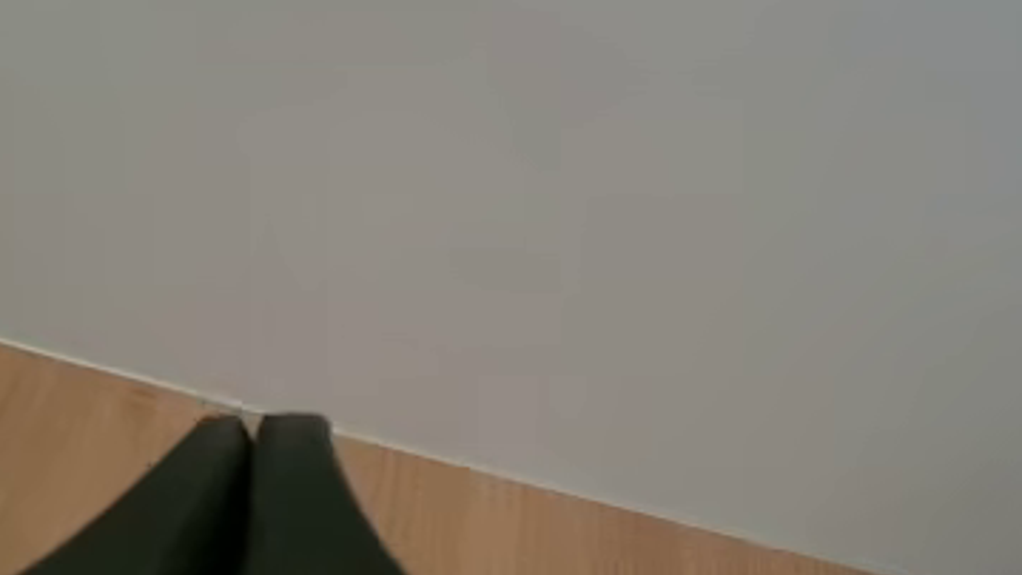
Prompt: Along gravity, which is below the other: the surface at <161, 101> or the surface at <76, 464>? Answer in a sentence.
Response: It's the surface at <76, 464>.

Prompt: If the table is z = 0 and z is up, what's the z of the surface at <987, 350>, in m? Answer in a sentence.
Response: It's 0.121 meters up.

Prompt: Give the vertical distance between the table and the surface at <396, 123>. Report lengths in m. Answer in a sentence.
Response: It's 0.151 meters up.

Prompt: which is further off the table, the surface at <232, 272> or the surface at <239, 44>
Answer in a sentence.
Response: The surface at <239, 44> is higher.

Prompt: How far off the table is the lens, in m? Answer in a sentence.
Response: It's 0.340 meters up.

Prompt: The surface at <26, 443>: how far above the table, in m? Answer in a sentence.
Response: It's 0.000 meters up.

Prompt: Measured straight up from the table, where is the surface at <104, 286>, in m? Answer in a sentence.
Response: It's 0.045 meters up.

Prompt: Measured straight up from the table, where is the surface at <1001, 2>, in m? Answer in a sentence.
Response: It's 0.236 meters up.

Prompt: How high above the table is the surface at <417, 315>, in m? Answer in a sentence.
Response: Its height is 0.072 meters.

